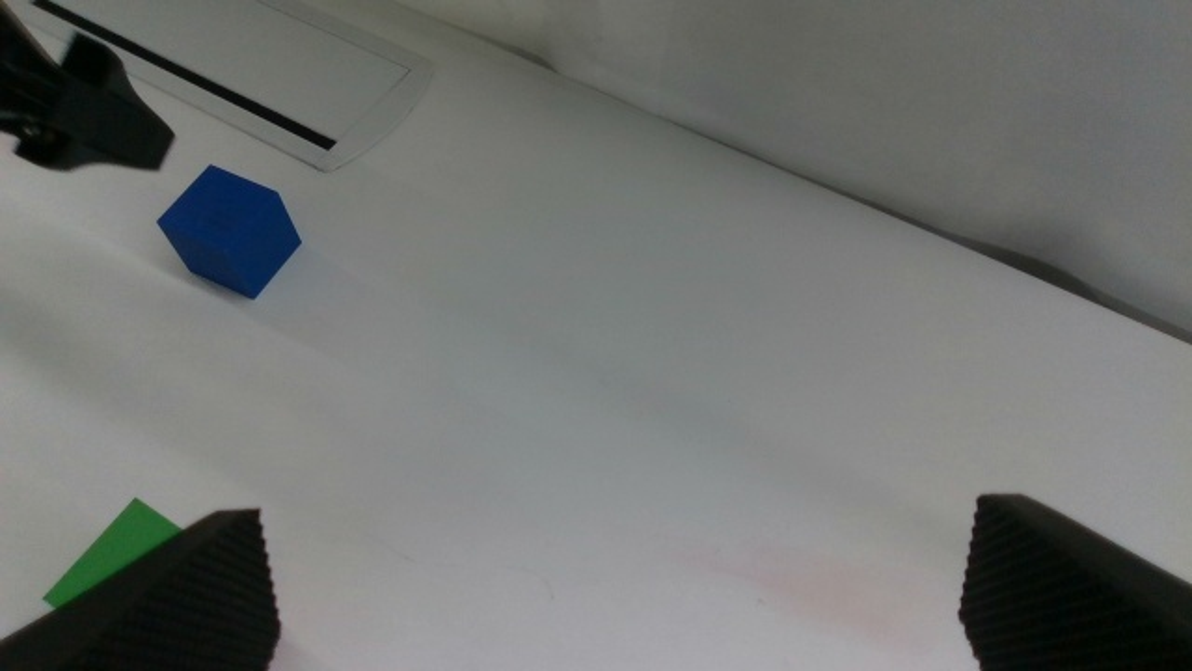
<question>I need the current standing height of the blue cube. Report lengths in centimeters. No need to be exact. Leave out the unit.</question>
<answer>6</answer>
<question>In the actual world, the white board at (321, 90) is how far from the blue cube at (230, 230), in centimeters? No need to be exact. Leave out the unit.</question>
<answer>18</answer>
